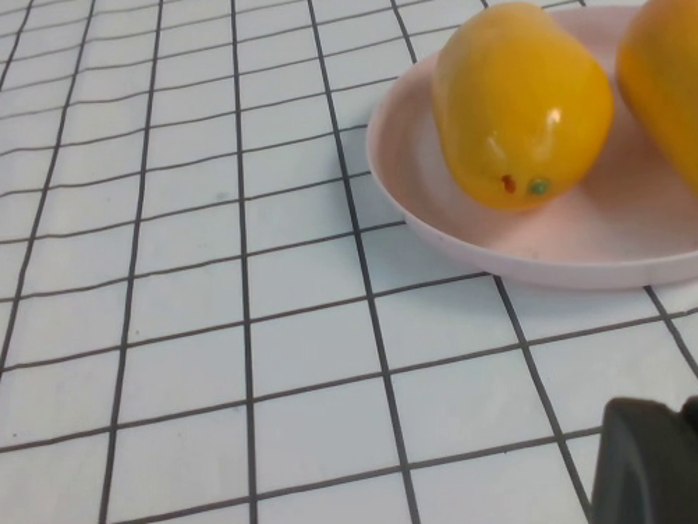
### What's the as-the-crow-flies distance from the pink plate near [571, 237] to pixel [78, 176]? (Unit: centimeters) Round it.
About 26 cm.

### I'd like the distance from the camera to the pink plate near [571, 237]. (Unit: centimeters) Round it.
I'd estimate 33 cm.

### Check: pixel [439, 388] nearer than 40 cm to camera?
Yes

